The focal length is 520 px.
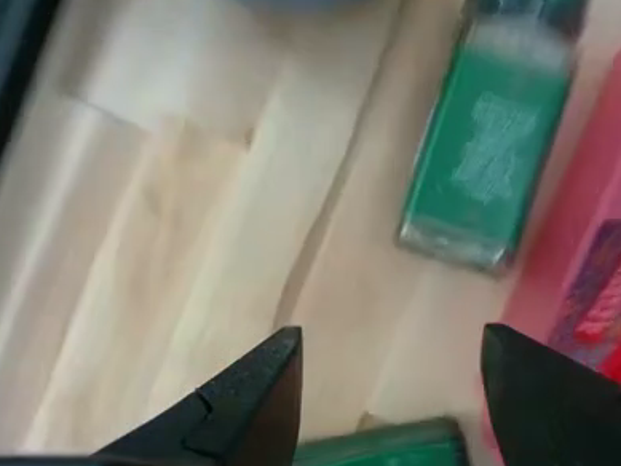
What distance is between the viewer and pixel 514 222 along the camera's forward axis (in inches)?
6.67

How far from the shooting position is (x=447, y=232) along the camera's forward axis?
0.566 ft

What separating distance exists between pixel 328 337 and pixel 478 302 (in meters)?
0.065

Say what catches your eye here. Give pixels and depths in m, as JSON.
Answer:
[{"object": "green spice bottle", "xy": [490, 139], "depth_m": 0.170}]

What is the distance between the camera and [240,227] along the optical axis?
22.2 cm

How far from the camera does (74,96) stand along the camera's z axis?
9.09 inches

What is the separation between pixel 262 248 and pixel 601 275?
5.09 inches

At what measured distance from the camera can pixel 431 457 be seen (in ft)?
0.604

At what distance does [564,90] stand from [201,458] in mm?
164

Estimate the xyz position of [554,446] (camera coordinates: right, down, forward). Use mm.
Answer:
(36, 31, 72)

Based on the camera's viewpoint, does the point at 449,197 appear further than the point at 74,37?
No

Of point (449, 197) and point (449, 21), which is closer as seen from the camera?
point (449, 197)

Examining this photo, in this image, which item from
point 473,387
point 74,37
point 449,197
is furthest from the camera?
point 74,37

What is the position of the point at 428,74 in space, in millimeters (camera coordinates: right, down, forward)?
(49, -66, 215)

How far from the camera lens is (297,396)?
0.095 metres

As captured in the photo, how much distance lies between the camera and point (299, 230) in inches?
8.65

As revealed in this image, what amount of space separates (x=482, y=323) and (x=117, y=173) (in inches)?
6.60

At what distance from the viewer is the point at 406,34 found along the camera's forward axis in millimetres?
216
